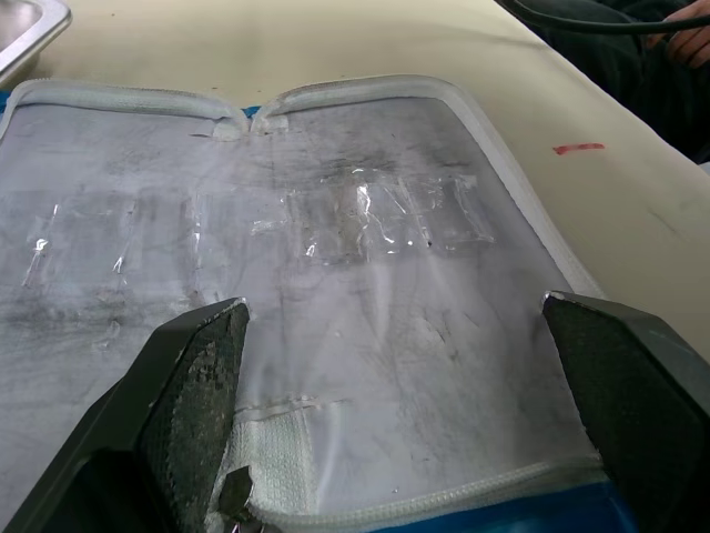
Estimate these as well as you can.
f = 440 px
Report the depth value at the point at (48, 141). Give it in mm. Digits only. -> 139
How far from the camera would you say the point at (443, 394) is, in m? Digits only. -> 0.091
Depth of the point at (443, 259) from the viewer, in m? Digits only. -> 0.113
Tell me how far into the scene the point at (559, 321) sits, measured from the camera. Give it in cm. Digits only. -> 9.6
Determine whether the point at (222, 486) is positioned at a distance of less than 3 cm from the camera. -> No.
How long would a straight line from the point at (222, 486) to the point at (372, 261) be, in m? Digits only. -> 0.061
